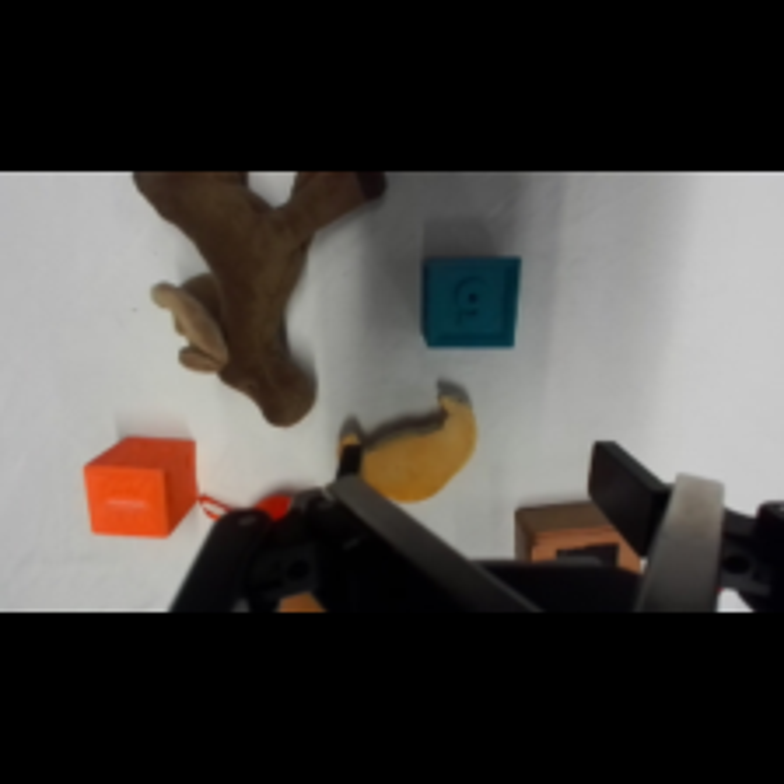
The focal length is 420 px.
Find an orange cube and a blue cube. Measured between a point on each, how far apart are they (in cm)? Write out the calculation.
Orange cube: at (141, 484), depth ≈ 29.6 cm
Blue cube: at (470, 302), depth ≈ 26.7 cm
Offset in the image plane ≈ 25.6 cm
Depth offset = 29.6 - 26.7 = 2.9 cm
Distance = √(offset in the image plane² + depth offset²) = √(25.6² + 2.9²) = 25.8 cm
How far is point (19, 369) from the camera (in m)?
0.324
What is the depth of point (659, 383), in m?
0.331
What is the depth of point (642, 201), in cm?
29.6
